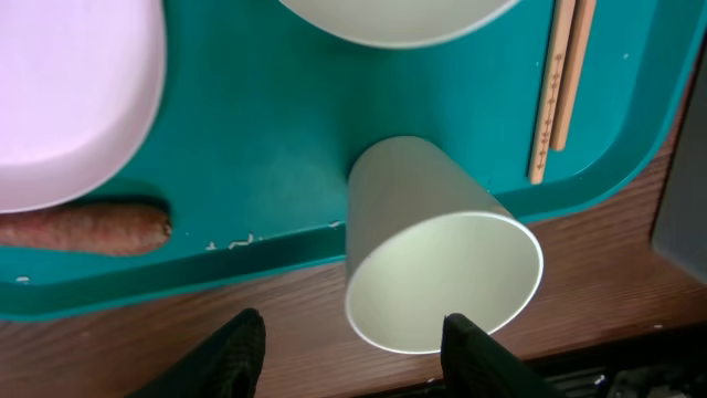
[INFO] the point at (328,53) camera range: 16.5 cm
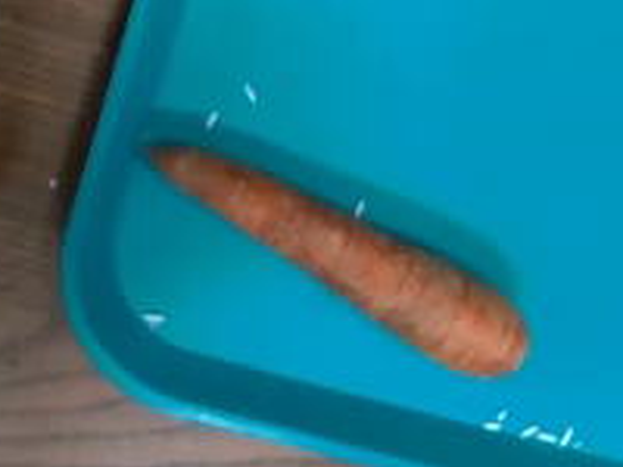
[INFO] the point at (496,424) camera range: 33.4 cm
